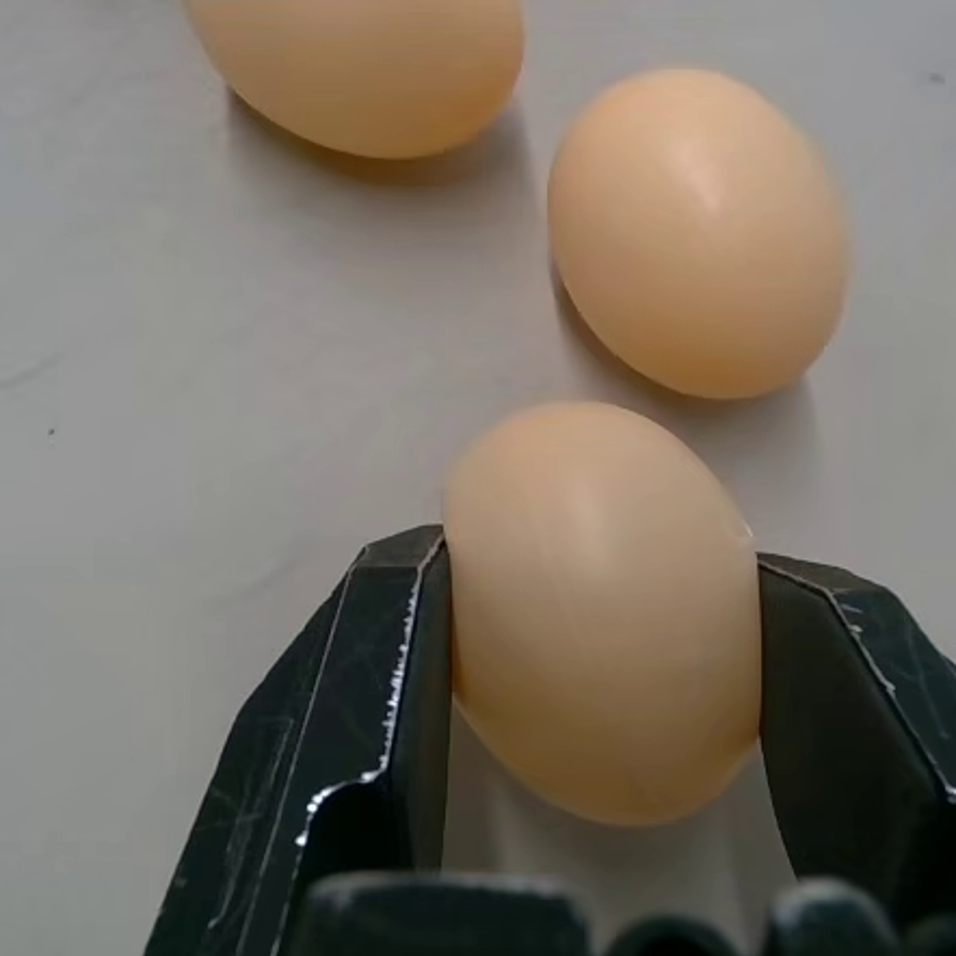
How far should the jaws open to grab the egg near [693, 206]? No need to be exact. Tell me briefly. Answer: Width-wise, the egg near [693, 206] comes in at 0.04 m.
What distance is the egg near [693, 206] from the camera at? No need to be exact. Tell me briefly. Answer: Measured from the camera, the egg near [693, 206] is 0.10 m away.
